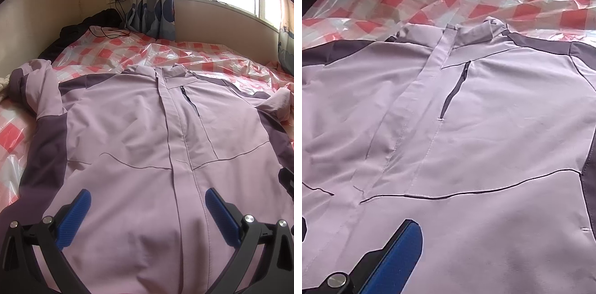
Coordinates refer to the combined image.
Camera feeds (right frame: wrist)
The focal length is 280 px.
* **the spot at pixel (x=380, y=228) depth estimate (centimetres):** 19
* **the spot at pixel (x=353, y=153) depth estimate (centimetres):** 28
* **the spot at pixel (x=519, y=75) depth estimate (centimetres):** 34
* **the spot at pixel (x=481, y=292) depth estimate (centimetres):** 15
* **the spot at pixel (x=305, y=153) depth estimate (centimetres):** 28
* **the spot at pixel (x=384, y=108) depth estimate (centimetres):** 34
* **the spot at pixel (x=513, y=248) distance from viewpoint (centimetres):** 16
